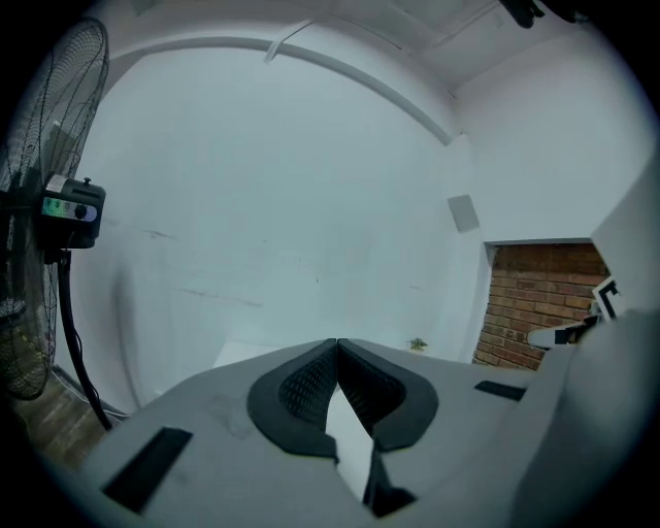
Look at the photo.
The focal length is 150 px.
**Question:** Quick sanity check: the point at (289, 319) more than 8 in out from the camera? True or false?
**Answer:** true

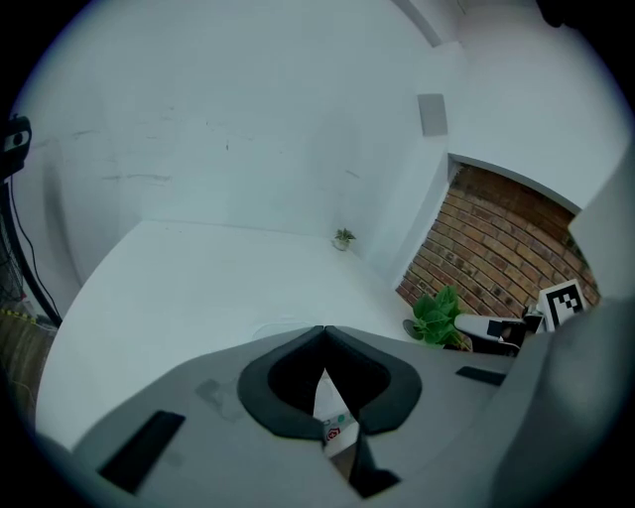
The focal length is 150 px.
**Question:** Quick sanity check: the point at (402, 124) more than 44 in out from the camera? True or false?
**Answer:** false

